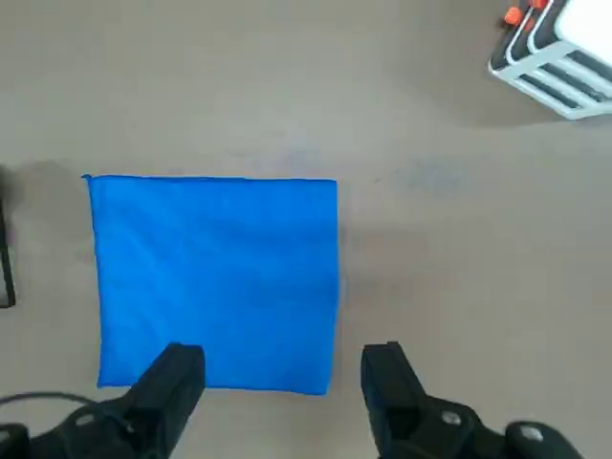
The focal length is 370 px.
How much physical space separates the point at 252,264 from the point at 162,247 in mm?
144

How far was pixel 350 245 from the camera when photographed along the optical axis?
585 mm

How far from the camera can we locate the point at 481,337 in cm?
61.1

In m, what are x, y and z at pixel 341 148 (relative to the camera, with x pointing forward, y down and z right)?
(0.561, -0.129, 0.050)

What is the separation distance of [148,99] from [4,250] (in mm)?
332

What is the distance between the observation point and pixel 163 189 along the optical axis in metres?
0.56

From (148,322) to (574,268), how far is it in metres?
0.69

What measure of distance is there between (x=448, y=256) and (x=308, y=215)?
0.762 feet

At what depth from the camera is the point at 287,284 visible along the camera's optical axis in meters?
0.59

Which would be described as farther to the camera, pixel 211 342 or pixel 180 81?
pixel 211 342

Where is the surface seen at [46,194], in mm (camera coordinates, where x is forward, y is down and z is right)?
(570, -61, -408)

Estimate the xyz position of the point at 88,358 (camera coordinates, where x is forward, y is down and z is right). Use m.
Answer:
(0.612, 0.208, -0.368)

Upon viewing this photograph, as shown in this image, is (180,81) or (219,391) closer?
(180,81)

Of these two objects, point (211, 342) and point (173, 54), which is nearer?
point (173, 54)

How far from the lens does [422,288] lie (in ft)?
1.96

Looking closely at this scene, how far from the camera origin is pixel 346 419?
0.63 meters

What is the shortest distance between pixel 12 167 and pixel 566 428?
3.305 feet

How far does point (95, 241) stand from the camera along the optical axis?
0.58 m

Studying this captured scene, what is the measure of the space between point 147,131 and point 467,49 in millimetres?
490

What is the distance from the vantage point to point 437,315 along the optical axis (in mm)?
604

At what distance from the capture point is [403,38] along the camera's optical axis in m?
0.54
